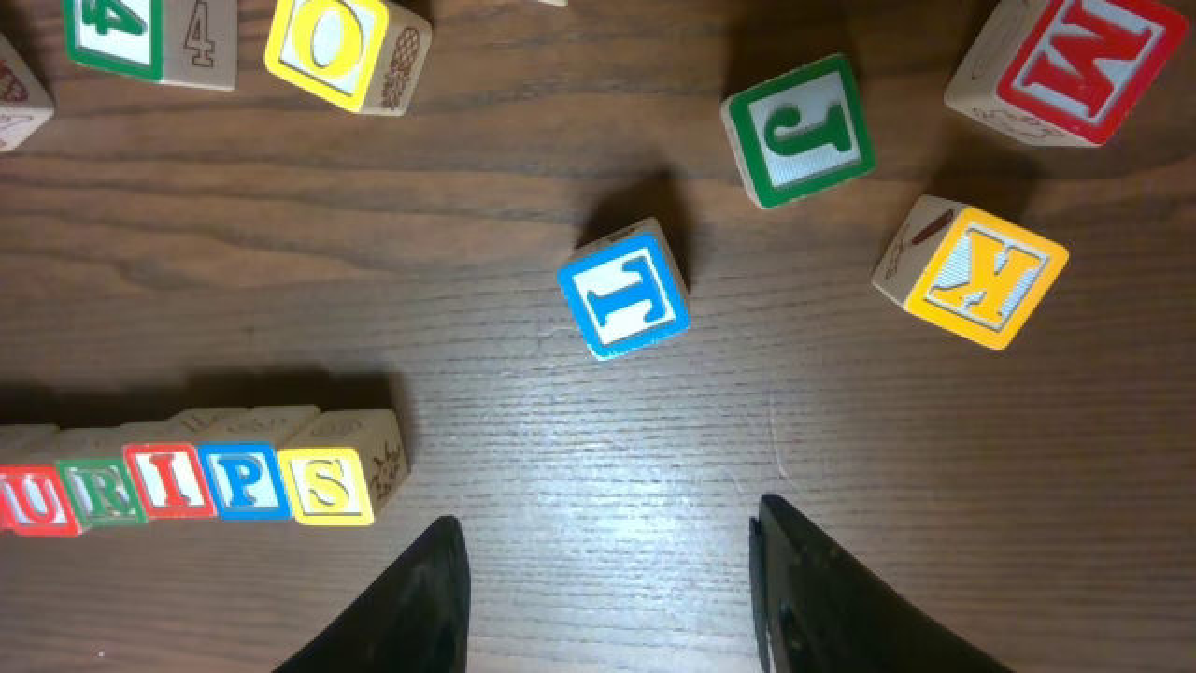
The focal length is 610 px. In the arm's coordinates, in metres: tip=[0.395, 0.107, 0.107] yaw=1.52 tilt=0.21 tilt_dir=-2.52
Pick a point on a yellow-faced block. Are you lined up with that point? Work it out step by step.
Yellow-faced block: pixel (968, 270)
Where the gripper would land: (639, 348)
Gap right in the picture ~ 0.086 m
Gap up in the picture ~ 0.033 m
Picture right, in the arm's axes = (cos(yaw), sin(yaw)) = (cos(1.52), sin(1.52)) = (0.051, 0.999)
Picture up, in the arm's axes = (-sin(yaw), cos(yaw)) = (-0.999, 0.051)
Move = gap right * picture right + gap up * picture up = 0.086 * (0.051, 0.999) + 0.033 * (-0.999, 0.051) = (-0.029, 0.088) m
New position = tip + move = (0.395, 0.107) + (-0.029, 0.088) = (0.366, 0.195) m
Distance to move = sqrt((-0.029)**2 + 0.088**2) = 0.093 m
Lined up (within 0.02 m)? 0.093 >= 0.02, so no
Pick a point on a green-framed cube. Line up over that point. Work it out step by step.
Green-framed cube: pixel (795, 124)
Where the gripper would land: (639, 348)
Gap right in the picture ~ 0.039 m
Gap up in the picture ~ 0.070 m
Picture right, in the arm's axes = (cos(yaw), sin(yaw)) = (cos(1.52), sin(1.52)) = (0.051, 0.999)
Picture up, in the arm's axes = (-sin(yaw), cos(yaw)) = (-0.999, 0.051)
Move = gap right * picture right + gap up * picture up = 0.039 * (0.051, 0.999) + 0.070 * (-0.999, 0.051) = (-0.068, 0.043) m
New position = tip + move = (0.395, 0.107) + (-0.068, 0.043) = (0.327, 0.150) m
Distance to move = sqrt((-0.068)**2 + 0.043**2) = 0.080 m
Already lined up (within 0.02 m)? 0.080 >= 0.02, so no
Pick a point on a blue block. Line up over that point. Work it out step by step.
Blue block: pixel (243, 473)
Where the gripper would land: (639, 348)
Gap right in the picture ~ -0.133 m
Gap up in the picture ~ -0.043 m
Picture right, in the arm's axes = (cos(yaw), sin(yaw)) = (cos(1.52), sin(1.52)) = (0.051, 0.999)
Picture up, in the arm's axes = (-sin(yaw), cos(yaw)) = (-0.999, 0.051)
Move = gap right * picture right + gap up * picture up = -0.133 * (0.051, 0.999) + (-0.043) * (-0.999, 0.051) = (0.036, -0.135) m
New position = tip + move = (0.395, 0.107) + (0.036, -0.135) = (0.431, -0.028) m
Distance to move = sqrt(0.036**2 + (-0.135)**2) = 0.140 m
Already lined up (within 0.02 m)? 0.140 >= 0.02, so no
